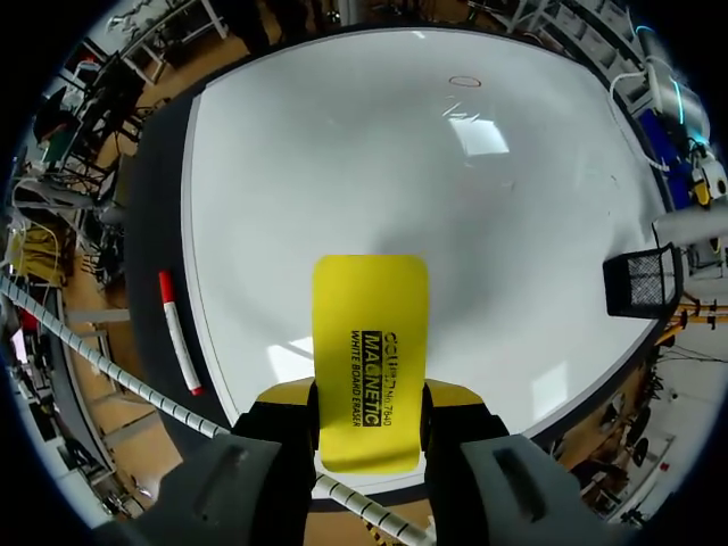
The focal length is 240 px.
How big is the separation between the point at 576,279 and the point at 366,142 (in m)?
0.265

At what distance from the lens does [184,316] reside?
0.664ft

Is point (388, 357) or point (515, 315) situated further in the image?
point (515, 315)

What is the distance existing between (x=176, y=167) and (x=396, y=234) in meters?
0.293

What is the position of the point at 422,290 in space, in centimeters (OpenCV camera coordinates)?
(2.1, 0.5, 9.3)

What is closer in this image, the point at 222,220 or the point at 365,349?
the point at 365,349

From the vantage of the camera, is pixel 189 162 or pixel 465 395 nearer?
pixel 465 395

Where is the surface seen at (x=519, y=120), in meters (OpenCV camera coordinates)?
(0.182, -0.193, 0.202)

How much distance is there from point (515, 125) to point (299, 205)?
0.262 metres

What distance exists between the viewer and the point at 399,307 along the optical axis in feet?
0.300

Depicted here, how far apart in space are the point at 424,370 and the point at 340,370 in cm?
3.3

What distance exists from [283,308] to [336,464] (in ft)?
0.456

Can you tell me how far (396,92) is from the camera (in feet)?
0.678

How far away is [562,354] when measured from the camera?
0.188 meters

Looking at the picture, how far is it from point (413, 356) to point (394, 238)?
0.414ft

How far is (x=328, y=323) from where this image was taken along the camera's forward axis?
0.091 m

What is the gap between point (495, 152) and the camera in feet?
0.657

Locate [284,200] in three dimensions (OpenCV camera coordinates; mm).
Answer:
(-77, -71, 201)

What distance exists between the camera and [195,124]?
0.212m

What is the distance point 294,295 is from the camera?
19.7 centimetres

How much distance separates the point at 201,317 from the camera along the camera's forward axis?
198mm
